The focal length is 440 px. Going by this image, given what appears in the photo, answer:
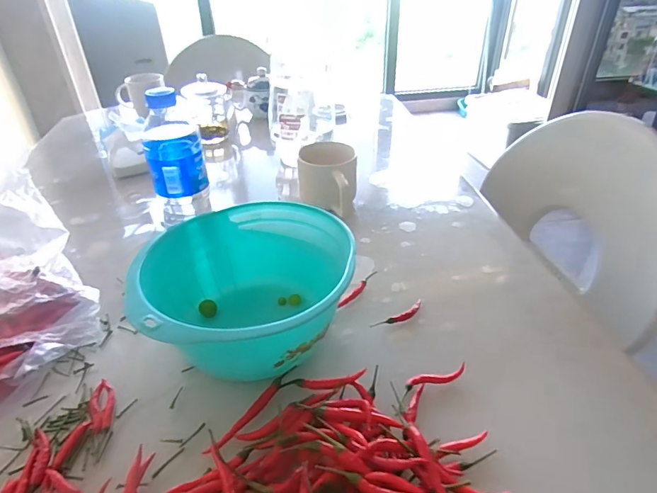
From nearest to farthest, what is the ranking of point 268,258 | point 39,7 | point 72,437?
point 72,437
point 268,258
point 39,7

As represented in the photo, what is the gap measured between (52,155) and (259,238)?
0.597 metres

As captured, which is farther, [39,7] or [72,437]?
[39,7]

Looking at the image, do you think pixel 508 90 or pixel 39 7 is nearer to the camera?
pixel 39 7

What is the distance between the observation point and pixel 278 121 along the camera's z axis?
2.577 feet

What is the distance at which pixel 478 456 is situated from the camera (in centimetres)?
36.1

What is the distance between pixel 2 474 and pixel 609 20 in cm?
231.8

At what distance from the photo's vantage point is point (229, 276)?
0.529 meters

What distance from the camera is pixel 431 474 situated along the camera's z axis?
12.70 inches

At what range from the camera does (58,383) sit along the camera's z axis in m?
0.431

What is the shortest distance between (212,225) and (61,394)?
0.732ft

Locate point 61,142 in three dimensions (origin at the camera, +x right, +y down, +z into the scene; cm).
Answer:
(-57.1, -22.2, 93.5)

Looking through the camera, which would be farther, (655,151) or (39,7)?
(39,7)

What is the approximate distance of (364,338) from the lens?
1.563 feet

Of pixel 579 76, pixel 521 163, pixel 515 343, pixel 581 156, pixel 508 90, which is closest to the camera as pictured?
pixel 515 343

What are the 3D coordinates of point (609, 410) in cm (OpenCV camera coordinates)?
(25.5, 14.9, 39.6)

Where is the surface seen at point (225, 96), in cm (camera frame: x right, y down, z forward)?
(-21.9, -31.8, 92.7)

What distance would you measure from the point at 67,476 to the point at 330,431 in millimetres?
215

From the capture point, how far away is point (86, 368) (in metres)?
0.444

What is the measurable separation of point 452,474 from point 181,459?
222 millimetres

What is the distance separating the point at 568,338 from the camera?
454 millimetres

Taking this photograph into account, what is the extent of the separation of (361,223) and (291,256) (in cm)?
14.7

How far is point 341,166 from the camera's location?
2.145ft
